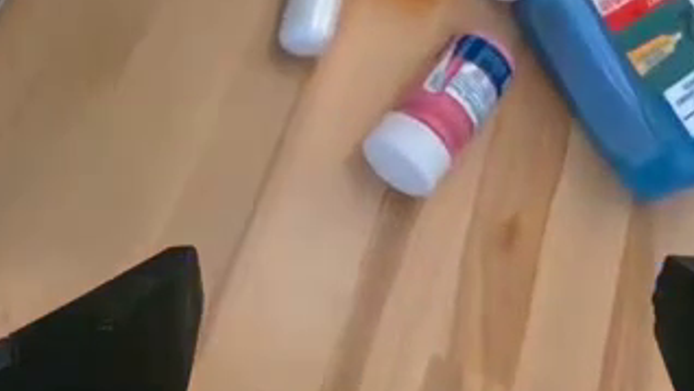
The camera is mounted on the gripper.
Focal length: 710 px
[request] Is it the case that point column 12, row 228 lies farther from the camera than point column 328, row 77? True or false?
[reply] False.
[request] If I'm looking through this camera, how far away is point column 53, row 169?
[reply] About 0.299 metres.
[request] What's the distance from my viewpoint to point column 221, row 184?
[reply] Roughly 0.317 metres.
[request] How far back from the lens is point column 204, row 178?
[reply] Maybe 0.315 metres.
